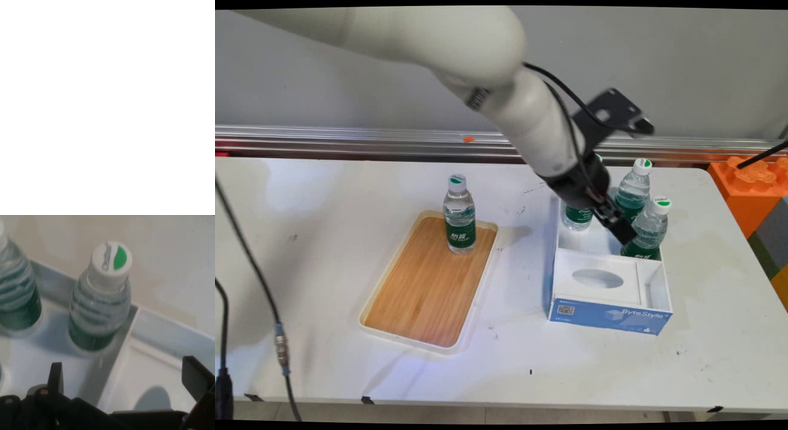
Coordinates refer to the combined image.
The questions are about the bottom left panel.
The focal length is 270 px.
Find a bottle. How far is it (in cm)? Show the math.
Position in the image: (101, 299)
Endpoints: (72, 292), (130, 299)
Size in the image = sqrt((130 - 72)**2 + (299 - 292)**2) = 58 px
Physical size ~ 5.5 cm
Depth = focal length * physical size / size in the image = 270 * 5.5 / 58 = 25.6 cm
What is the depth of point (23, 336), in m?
0.375
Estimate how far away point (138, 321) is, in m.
0.348
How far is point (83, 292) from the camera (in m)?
0.244
